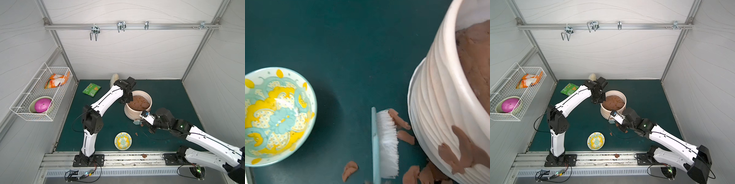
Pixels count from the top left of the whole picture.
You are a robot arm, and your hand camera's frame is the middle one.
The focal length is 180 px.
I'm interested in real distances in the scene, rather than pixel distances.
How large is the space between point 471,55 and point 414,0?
255mm

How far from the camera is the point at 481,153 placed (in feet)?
0.425

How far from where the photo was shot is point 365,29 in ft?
1.219

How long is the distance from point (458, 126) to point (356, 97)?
0.643 ft

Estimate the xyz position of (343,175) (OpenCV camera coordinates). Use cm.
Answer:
(-3.4, 11.0, 26.3)

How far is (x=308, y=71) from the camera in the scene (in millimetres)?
328

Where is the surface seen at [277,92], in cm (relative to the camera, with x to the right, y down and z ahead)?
(-13.3, 0.0, 27.6)

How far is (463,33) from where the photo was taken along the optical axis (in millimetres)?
216

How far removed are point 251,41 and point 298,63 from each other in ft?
0.333

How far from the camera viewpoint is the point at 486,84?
19.6 cm

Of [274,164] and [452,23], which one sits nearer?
[452,23]

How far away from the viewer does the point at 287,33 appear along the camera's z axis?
0.358 meters

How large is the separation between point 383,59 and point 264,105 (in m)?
0.210

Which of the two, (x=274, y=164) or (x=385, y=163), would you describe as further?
(x=274, y=164)

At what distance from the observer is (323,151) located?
0.909 ft

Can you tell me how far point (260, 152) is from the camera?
0.792 ft

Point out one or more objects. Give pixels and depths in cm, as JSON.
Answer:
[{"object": "white-bristled brush", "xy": [386, 141], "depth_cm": 10.8}, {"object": "yellow-patterned dish", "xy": [264, 115], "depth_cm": 27.5}, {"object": "cream ribbed ceramic pot", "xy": [441, 107], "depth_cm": 15.3}]

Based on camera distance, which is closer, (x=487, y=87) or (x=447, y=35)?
(x=447, y=35)
